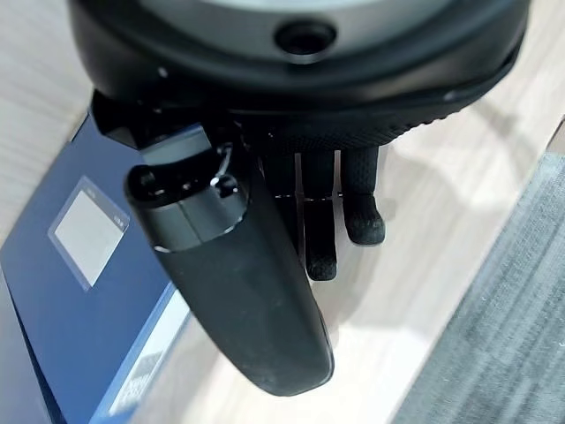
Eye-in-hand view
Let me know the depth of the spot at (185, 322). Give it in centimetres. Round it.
17 cm
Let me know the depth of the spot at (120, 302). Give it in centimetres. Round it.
16 cm
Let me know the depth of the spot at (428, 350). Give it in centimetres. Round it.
12 cm
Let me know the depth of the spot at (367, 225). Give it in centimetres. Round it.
13 cm
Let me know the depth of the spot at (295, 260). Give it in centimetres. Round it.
7 cm
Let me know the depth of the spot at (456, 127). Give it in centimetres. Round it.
13 cm
